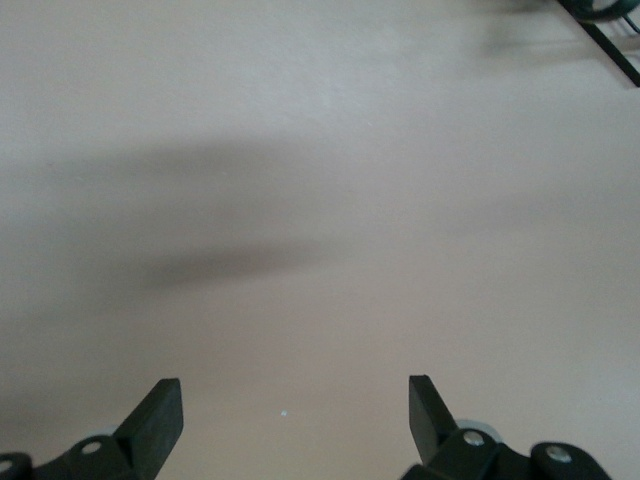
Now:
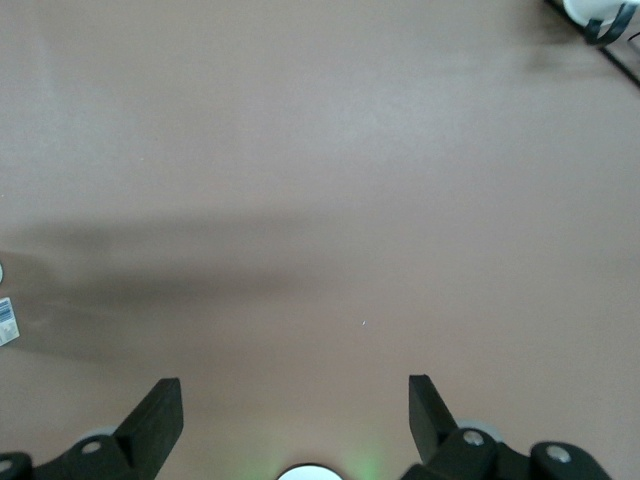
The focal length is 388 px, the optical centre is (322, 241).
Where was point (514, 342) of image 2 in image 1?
[475, 403]
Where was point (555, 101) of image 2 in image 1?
[521, 97]
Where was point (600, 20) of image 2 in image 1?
out of view
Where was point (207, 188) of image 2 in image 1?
[11, 265]
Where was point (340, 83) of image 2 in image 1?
[202, 86]
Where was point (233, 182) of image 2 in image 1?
[54, 252]
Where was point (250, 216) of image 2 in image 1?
[93, 298]
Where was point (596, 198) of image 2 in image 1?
[571, 223]
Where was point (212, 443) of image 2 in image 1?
out of view
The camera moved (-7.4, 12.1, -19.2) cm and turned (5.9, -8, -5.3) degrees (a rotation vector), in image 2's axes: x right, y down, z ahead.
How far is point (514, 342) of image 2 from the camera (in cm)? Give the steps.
In image 1: (475, 403)
Lens distortion: small
Without the rotation = (475, 403) rotated by (-5.9, 8, 5.3) degrees = (532, 484)
Disparity in y = 484 - 342 = 142 px
Pixels from centre = 484 - 241 = 243 px
Depth = (focal length · move down - pixels from centre · move ahead) / disparity = (388 · 12.1 - 243 · (-19.2)) / 142 = (4694.8 - (-4665.6)) / 142 = 9360.4 / 142 = 65.9 cm
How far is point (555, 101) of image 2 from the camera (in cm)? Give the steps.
In image 1: (521, 97)
Lens distortion: small
Without the rotation = (521, 97) rotated by (-5.9, 8, 5.3) degrees = (599, 153)
Disparity in y = 153 - 101 = 52 px
Pixels from centre = 153 - 241 = -88 px
Depth = (focal length · move down - pixels from centre · move ahead) / disparity = (388 · 12.1 - (-88) · (-19.2)) / 52 = (4694.8 - 1689.6) / 52 = 3005.2 / 52 = 57.8 cm
